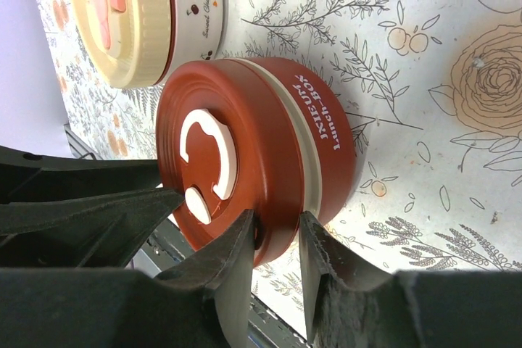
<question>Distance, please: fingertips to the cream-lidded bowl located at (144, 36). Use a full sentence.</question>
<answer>The Euclidean distance from the gripper fingertips to the cream-lidded bowl located at (144, 36) is 13.4 cm.</answer>
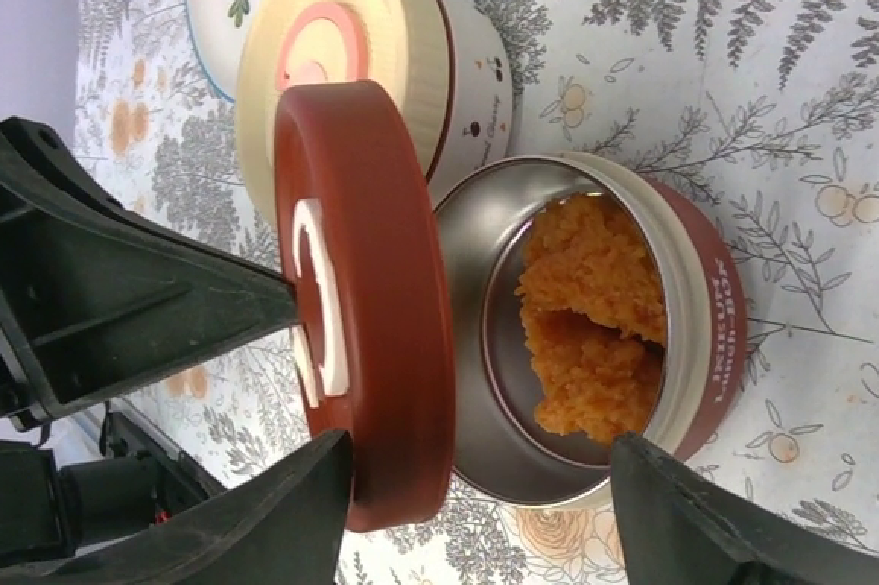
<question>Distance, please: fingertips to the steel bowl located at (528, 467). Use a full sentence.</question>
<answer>The Euclidean distance from the gripper fingertips to the steel bowl located at (528, 467) is 9.7 cm.</answer>
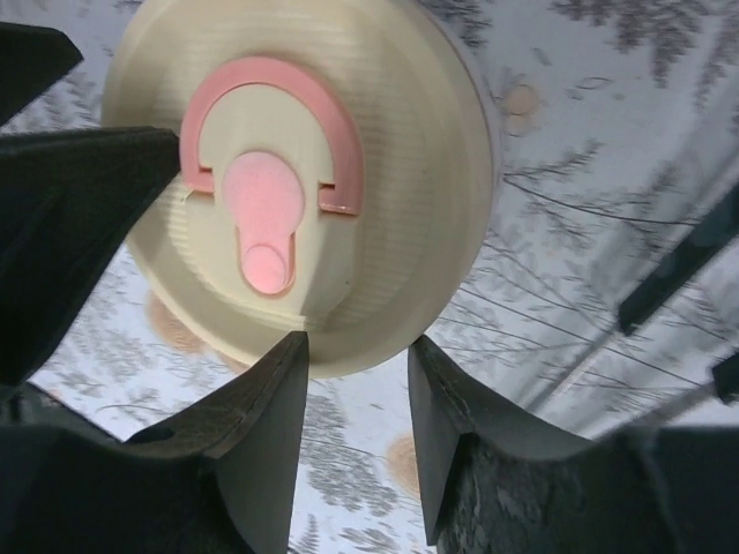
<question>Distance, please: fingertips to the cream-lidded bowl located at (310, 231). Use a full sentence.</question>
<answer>The Euclidean distance from the gripper fingertips to the cream-lidded bowl is 3.8 cm.</answer>
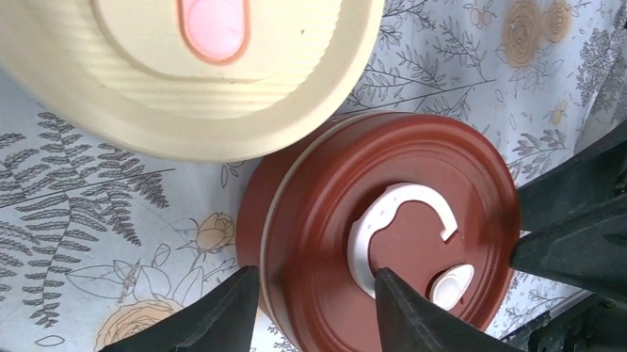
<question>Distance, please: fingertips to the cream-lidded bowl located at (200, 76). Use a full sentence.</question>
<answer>The Euclidean distance from the gripper fingertips to the cream-lidded bowl is 7.8 cm.</answer>
